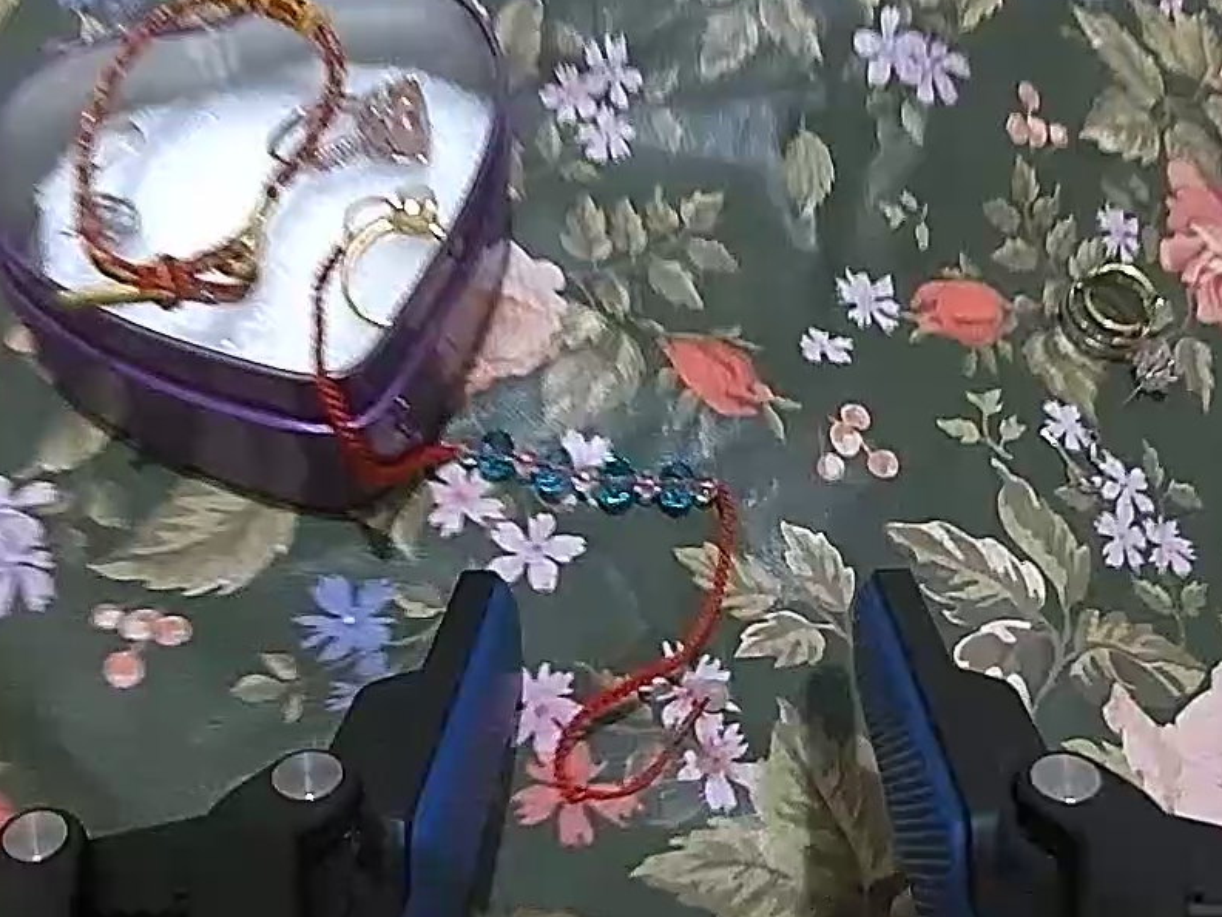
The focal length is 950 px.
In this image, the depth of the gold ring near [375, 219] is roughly one hundred forty millimetres.
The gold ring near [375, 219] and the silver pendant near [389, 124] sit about twenty-three millimetres from each other.
